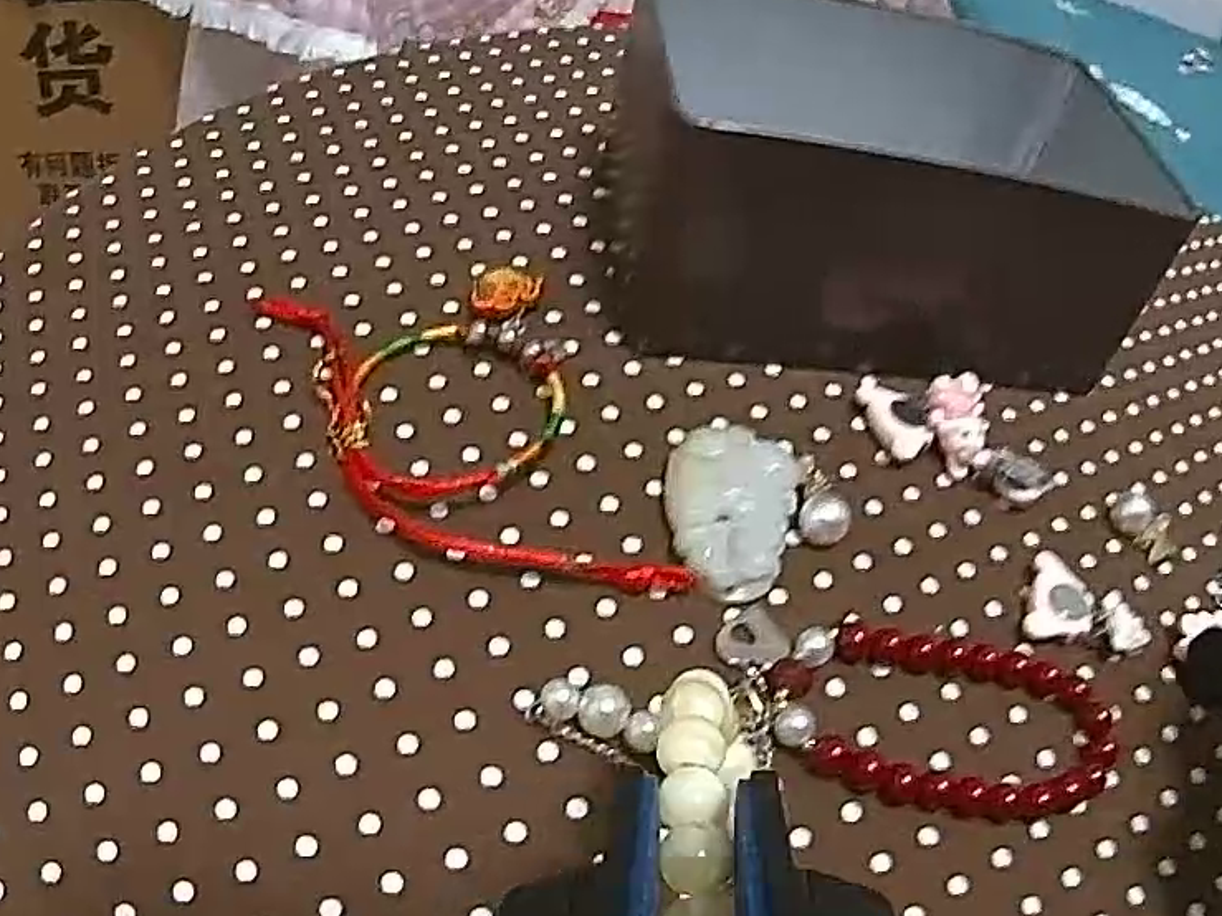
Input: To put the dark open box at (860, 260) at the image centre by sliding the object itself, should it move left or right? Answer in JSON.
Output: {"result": "left"}
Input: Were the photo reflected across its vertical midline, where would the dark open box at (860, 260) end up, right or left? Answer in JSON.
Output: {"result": "left"}
